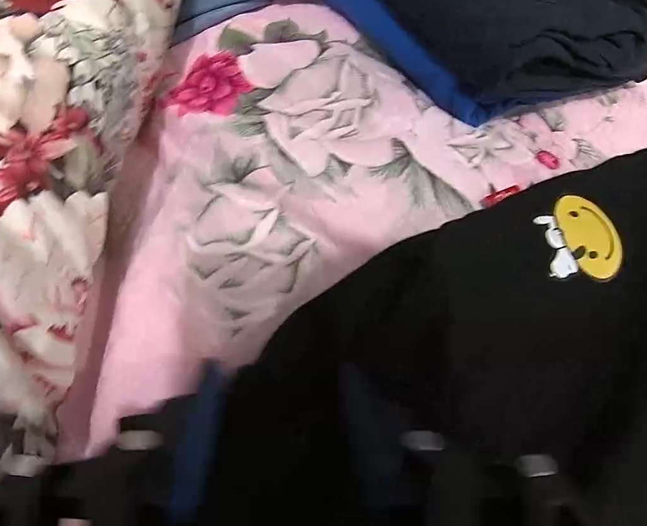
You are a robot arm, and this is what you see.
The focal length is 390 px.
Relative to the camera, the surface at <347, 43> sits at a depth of 8.7 inches.
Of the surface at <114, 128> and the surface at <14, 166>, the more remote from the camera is the surface at <114, 128>.
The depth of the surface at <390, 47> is 8.1 inches.
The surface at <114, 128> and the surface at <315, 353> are 4.9 inches apart.
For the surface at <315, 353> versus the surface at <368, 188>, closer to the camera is the surface at <315, 353>.
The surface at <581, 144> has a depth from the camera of 7.4 inches.
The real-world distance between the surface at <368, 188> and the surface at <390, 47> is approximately 4.2 inches.
